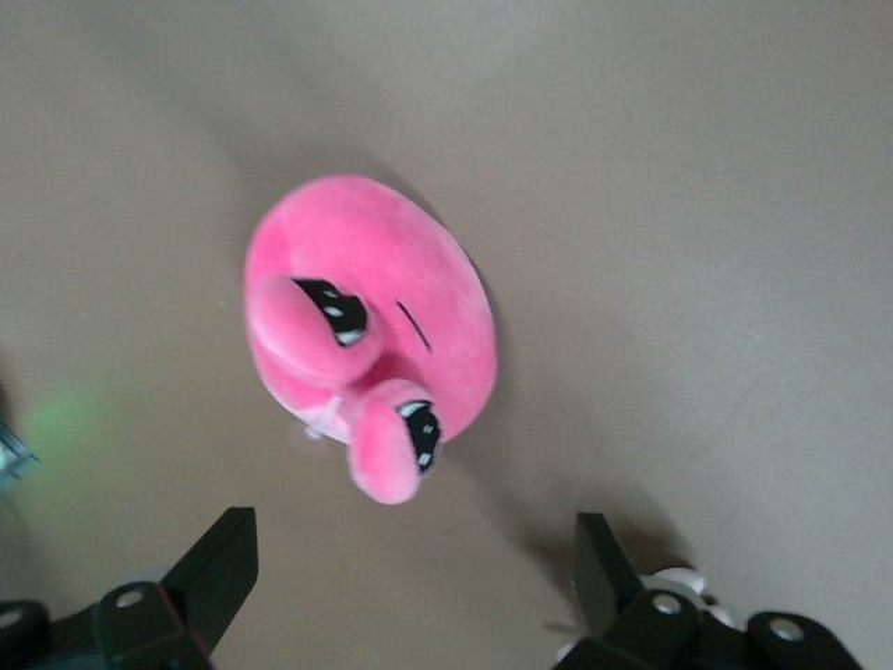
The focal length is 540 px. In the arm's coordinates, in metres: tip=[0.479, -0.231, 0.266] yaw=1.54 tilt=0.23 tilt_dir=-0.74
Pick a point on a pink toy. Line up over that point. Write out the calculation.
Pink toy: at (373, 341)
Where the gripper would land: (478, 363)
Gap right in the picture: about -0.042 m
Gap up in the picture: about 0.035 m
Picture right, in the arm's axes = (cos(yaw), sin(yaw)) = (cos(1.54), sin(1.54)) = (0.031, 1.000)
Picture up, in the arm's axes = (-sin(yaw), cos(yaw)) = (-1.000, 0.031)
Move = gap right * picture right + gap up * picture up = -0.042 * (0.031, 1.000) + 0.035 * (-1.000, 0.031) = (-0.036, -0.041) m
Target = tip + move = (0.479, -0.231) + (-0.036, -0.041) = (0.443, -0.272) m
Length of the move = sqrt((-0.036)^2 + (-0.041)^2) = 0.055 m
Lined up before moving (within 0.02 m)? 0.055 >= 0.02, so no
